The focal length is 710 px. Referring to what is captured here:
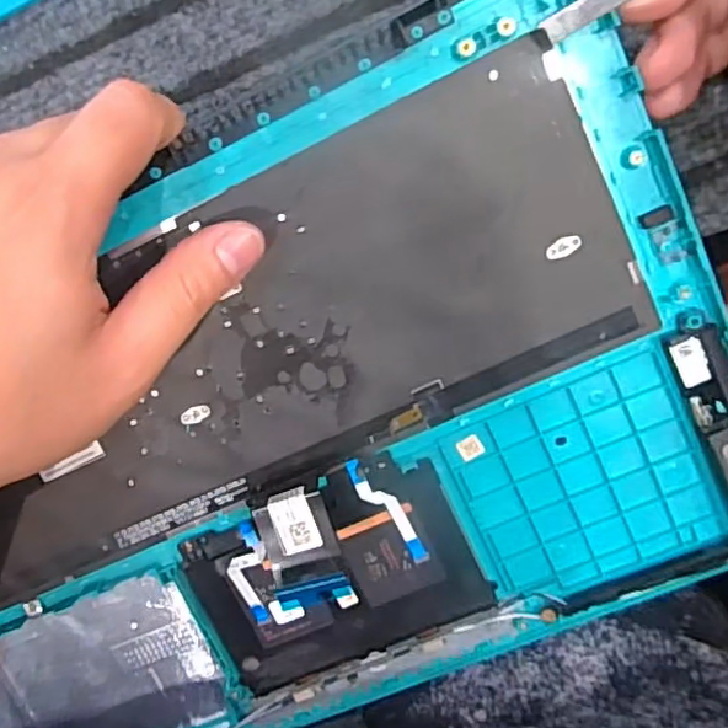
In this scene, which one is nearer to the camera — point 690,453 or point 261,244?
point 261,244

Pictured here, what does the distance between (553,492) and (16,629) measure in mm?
220

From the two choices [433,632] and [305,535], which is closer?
[305,535]

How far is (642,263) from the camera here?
10.44 inches

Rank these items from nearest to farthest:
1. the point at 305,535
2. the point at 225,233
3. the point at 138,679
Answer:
the point at 225,233, the point at 305,535, the point at 138,679

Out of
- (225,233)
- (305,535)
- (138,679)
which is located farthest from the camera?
(138,679)

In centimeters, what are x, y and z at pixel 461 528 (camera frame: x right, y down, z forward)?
(3.2, 6.1, 28.7)

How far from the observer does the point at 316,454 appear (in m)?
0.270

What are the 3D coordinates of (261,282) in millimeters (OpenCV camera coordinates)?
(-38, -29, 249)

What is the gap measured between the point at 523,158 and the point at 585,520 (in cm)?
13.6

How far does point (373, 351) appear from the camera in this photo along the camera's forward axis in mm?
261

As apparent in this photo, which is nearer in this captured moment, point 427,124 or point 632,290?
point 427,124

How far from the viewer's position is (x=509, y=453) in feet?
0.923

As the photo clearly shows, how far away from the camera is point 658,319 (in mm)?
272

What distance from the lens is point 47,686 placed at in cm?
28.9

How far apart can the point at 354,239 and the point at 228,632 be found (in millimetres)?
165

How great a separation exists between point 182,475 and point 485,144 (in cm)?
16.0

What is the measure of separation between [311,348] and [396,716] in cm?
15.0

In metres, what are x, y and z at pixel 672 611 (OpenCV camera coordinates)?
(0.131, 0.110, 0.366)

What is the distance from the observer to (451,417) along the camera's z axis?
0.273 meters

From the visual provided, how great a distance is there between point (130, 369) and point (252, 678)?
156mm

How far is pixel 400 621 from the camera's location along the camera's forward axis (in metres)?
0.296

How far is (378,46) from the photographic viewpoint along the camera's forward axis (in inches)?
9.13
